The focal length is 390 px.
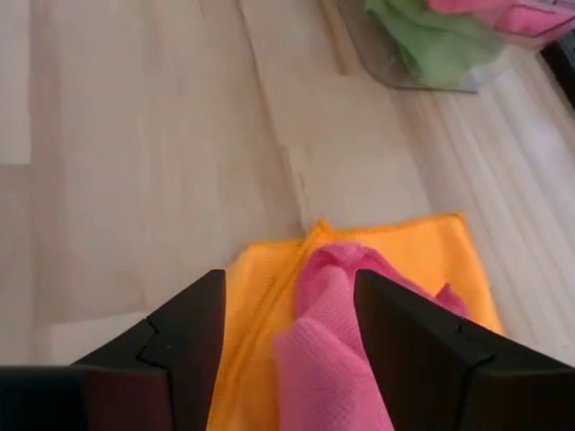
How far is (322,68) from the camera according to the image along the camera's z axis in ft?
0.979

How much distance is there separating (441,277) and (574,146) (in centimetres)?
27.8

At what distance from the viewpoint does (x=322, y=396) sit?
136 millimetres

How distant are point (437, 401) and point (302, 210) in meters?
0.171

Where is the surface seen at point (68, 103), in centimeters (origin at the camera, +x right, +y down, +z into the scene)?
(-11.6, -6.0, 19.8)

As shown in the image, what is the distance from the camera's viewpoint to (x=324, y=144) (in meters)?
0.267

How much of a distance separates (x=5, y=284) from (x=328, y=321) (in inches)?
5.40

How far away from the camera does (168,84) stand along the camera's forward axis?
0.231 metres

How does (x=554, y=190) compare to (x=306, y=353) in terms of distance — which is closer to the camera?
(x=306, y=353)

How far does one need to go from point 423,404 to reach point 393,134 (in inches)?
10.02

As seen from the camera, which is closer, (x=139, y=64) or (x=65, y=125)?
(x=65, y=125)

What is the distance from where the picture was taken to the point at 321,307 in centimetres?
17.5

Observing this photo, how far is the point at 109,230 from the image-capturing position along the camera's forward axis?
0.181m

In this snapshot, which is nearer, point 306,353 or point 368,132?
point 306,353

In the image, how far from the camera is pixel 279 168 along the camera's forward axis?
242 millimetres

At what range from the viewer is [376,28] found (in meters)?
0.349

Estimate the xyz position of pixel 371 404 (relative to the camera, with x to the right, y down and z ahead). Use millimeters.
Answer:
(29, 65, 136)
